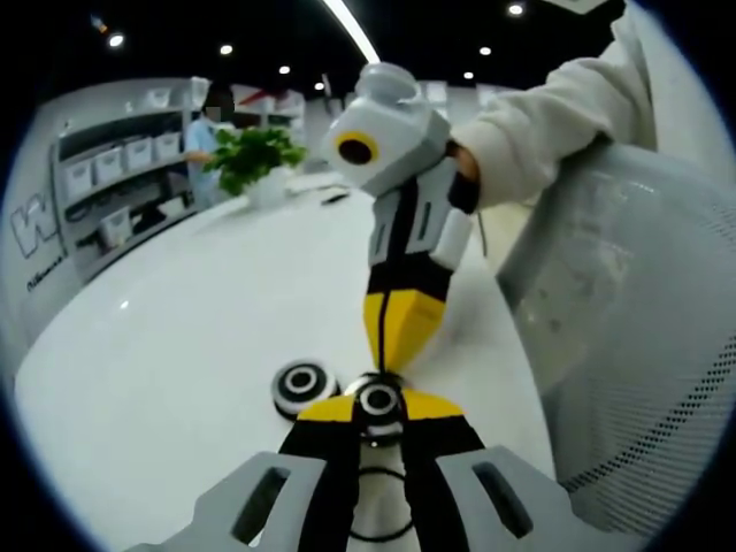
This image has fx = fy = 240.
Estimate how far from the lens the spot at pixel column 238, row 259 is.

36.4 cm

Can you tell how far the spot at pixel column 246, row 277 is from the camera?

30.2 cm

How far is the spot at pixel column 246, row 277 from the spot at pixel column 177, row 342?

13.5 cm

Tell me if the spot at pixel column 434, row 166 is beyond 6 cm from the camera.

yes

